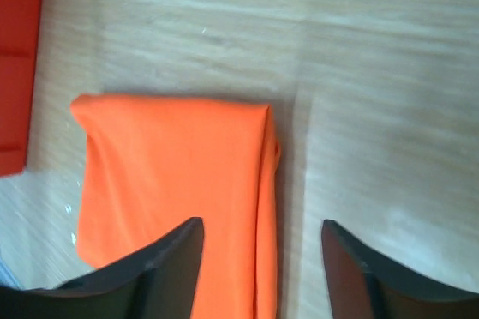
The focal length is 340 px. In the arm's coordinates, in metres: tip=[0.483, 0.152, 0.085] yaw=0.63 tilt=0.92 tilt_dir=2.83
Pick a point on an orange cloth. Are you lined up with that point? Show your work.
Orange cloth: pixel (169, 160)
Spot straight below the gripper: (331, 198)
Error right in the picture ≈ -0.118 m
Error up in the picture ≈ 0.016 m
Picture right, in the arm's axes = (cos(yaw), sin(yaw)) = (cos(0.63), sin(0.63)) = (0.808, 0.589)
Picture up, in the arm's axes = (-sin(yaw), cos(yaw)) = (-0.589, 0.808)
Move = error right × picture right + error up × picture up = -0.118 × (0.808, 0.589) + 0.016 × (-0.589, 0.808) = (-0.105, -0.057) m
Target = tip + move = (0.483, 0.152) + (-0.105, -0.057) = (0.378, 0.095) m
Length of the move = √((-0.105)² + (-0.057)²) = 0.119 m
Lined up (within 0.02 m)? 0.119 ≥ 0.02, so no
